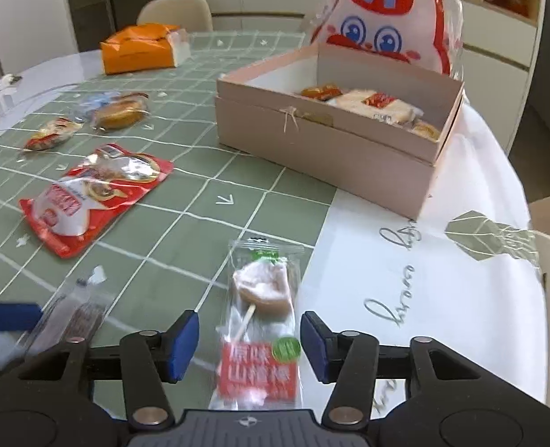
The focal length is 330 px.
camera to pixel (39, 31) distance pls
1390 mm
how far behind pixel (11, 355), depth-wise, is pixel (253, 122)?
135 mm
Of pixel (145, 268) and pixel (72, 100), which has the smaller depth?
Pixel (145, 268)
